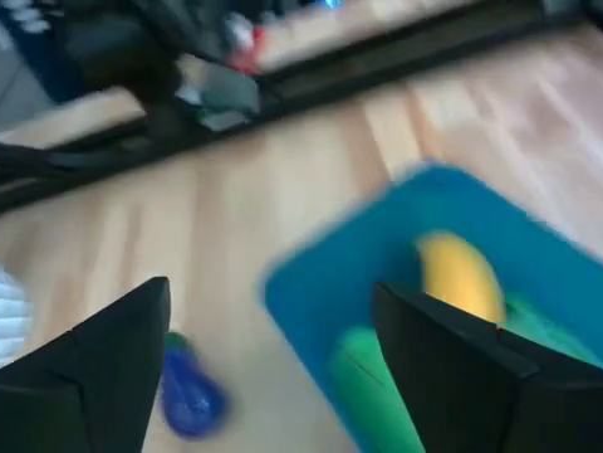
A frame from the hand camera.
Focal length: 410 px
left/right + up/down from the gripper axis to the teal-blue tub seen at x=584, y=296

The gripper should go 14.3 centimetres right and 3.8 centimetres down.

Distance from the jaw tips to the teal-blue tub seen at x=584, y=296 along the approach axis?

Looks like 6.4 centimetres.

